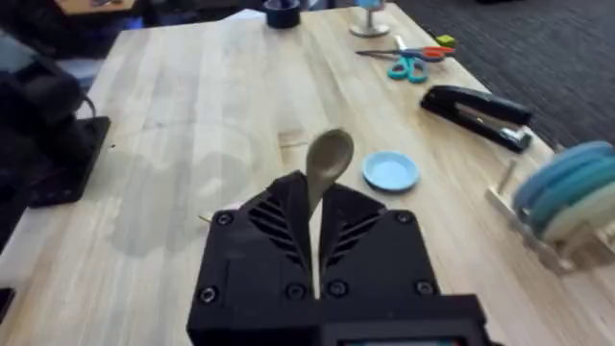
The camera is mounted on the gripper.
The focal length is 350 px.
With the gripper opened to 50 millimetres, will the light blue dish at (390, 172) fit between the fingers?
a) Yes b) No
b)
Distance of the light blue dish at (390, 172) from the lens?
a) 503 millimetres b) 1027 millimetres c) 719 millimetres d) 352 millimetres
a)
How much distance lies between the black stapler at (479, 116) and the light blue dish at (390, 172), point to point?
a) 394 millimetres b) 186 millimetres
b)
